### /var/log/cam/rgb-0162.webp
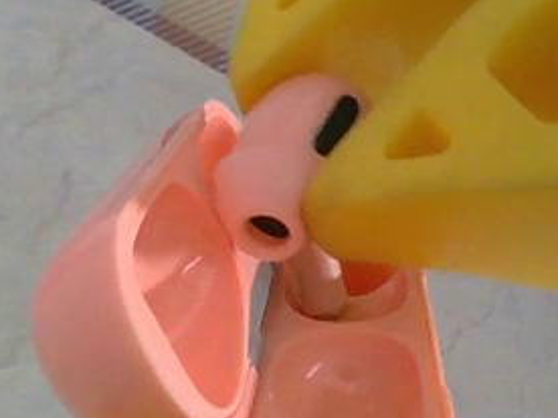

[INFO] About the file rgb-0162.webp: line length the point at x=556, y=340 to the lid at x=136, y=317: 58 cm
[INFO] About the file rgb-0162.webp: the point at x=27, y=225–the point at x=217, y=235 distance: 45 cm
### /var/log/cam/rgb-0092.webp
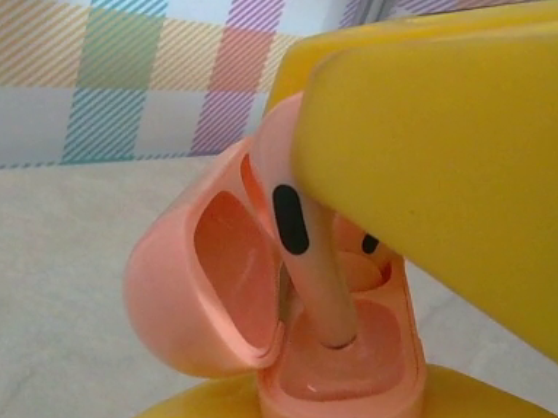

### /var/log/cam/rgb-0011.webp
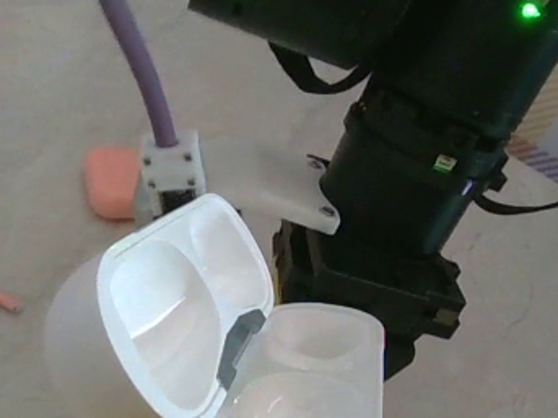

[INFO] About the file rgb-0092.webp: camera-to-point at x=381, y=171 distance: 6 cm
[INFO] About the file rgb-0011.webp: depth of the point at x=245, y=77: 61 cm
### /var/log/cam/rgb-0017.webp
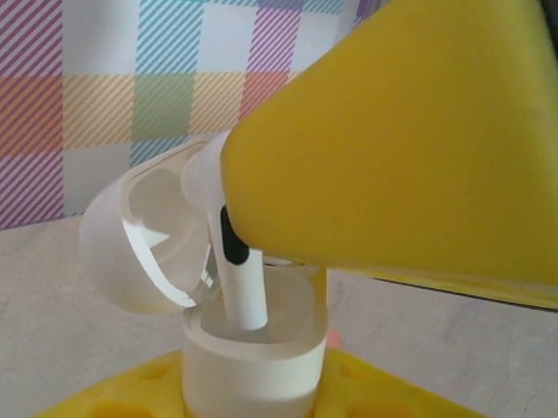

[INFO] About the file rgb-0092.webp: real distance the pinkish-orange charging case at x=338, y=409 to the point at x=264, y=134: 3 cm
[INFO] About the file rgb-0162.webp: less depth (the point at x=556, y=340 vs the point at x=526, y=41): the point at x=526, y=41
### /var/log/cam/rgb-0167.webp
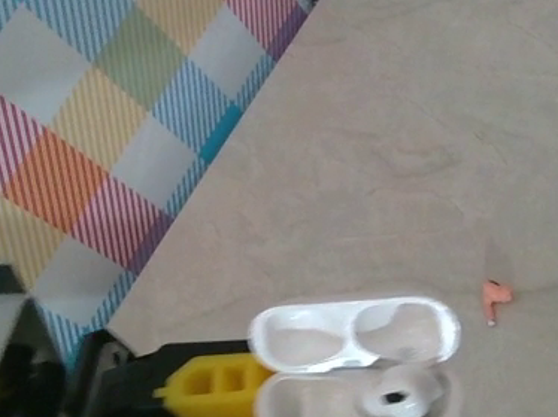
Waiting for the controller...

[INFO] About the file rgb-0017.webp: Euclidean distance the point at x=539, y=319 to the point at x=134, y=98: 55 cm
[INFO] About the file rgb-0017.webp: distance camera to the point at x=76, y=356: 39 cm
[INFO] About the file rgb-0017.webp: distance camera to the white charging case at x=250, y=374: 6 cm
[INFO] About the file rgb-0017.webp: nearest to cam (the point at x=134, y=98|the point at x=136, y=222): the point at x=136, y=222
